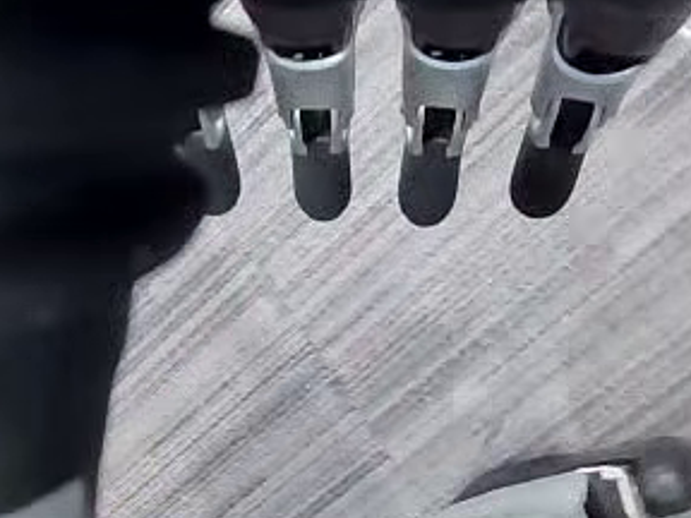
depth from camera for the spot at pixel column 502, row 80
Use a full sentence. The depth of the spot at pixel column 502, row 80 is 62.8 cm.
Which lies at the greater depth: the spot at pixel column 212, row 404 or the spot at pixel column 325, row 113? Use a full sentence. Between the spot at pixel column 212, row 404 and the spot at pixel column 325, row 113, the object deeper in the scene is the spot at pixel column 212, row 404.
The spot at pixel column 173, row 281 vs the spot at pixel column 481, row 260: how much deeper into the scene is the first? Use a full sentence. Taking the spot at pixel column 481, row 260 as the reference, the spot at pixel column 173, row 281 is farther away by 11.6 cm.
